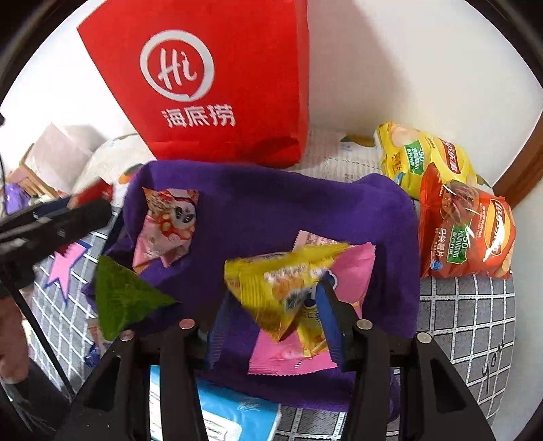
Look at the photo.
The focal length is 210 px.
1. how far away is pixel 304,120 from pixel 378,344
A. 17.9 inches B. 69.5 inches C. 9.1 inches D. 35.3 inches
C. 9.1 inches
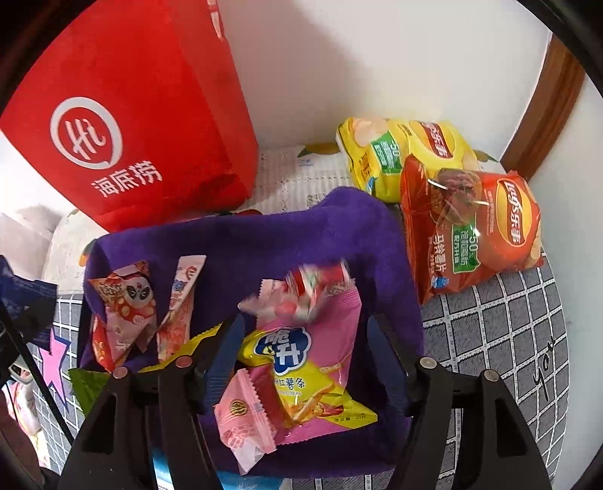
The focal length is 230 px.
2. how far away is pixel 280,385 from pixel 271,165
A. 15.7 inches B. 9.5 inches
B. 9.5 inches
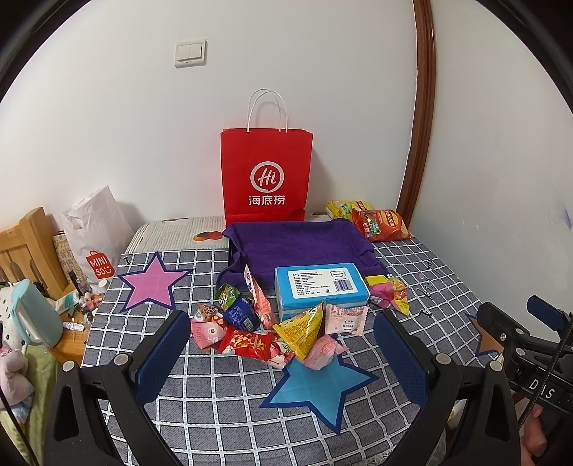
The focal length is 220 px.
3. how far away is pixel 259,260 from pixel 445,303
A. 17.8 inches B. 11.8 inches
A. 17.8 inches
